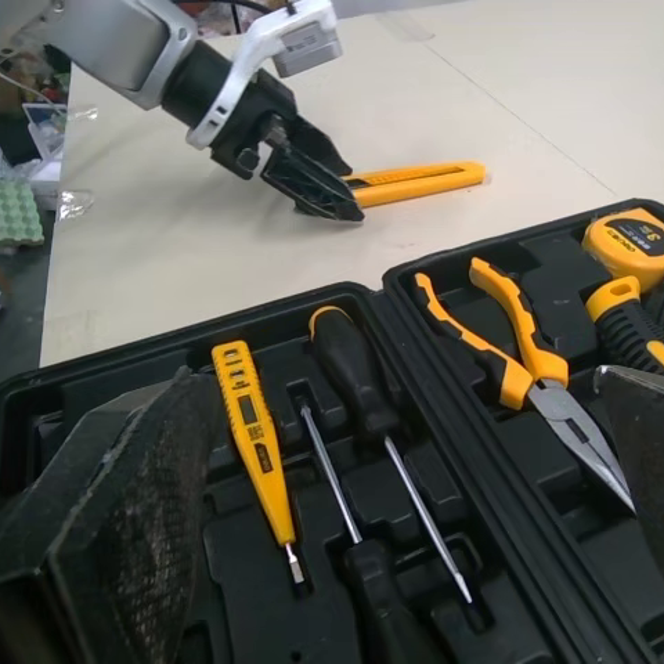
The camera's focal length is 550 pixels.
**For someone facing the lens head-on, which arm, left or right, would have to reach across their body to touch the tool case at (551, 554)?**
Right

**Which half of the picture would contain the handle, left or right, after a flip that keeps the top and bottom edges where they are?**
Left

